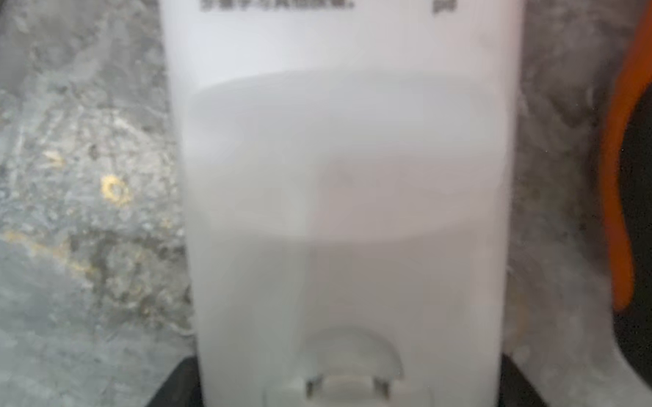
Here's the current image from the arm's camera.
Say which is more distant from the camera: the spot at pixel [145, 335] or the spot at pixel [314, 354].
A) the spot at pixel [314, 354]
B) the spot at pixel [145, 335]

B) the spot at pixel [145, 335]

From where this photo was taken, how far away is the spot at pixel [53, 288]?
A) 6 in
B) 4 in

B) 4 in

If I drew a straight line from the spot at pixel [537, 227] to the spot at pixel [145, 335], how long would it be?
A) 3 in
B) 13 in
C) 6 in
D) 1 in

A) 3 in

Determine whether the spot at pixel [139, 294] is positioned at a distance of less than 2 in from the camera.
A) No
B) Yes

A) No

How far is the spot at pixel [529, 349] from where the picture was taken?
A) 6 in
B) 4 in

B) 4 in

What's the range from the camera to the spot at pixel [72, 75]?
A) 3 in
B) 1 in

A) 3 in

